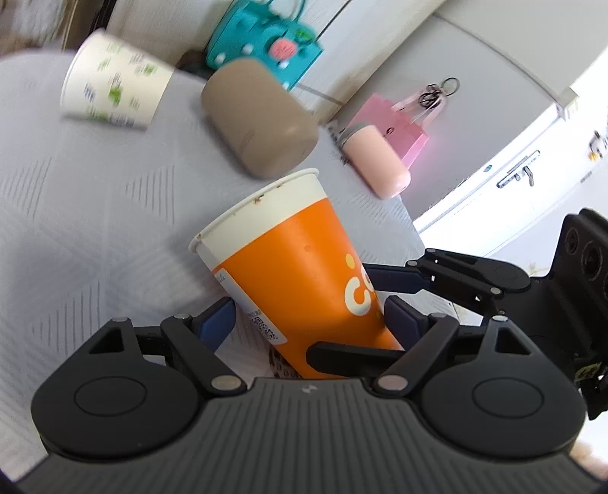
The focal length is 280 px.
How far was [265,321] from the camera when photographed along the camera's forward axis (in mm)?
134

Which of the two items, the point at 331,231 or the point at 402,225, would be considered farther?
the point at 402,225

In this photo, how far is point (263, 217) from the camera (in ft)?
0.403

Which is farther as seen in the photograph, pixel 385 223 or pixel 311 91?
pixel 311 91

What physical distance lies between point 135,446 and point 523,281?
0.216 metres

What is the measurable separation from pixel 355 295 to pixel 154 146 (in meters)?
0.190

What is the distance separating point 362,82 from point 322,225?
1.240 m

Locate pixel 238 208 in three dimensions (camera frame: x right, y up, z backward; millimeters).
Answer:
(-31, 11, -122)

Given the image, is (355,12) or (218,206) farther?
(355,12)

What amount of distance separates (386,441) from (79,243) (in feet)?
0.568

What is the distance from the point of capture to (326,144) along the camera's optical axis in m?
0.399

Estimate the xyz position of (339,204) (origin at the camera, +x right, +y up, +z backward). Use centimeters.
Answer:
(3.7, 3.4, -32.4)

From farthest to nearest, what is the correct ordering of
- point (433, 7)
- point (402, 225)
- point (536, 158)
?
point (433, 7), point (536, 158), point (402, 225)

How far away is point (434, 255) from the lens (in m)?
0.195

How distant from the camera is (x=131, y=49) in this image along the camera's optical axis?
5.93 inches

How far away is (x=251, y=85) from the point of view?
221 millimetres

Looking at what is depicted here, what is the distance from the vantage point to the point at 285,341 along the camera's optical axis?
0.450ft

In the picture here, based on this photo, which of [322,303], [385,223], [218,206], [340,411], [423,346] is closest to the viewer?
[340,411]

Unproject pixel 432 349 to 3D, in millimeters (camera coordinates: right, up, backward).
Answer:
(37, -34, -73)

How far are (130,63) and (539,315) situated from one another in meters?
0.324

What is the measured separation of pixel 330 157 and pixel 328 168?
33 mm

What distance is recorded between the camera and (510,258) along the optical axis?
1.439m

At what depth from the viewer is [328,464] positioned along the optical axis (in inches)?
1.43
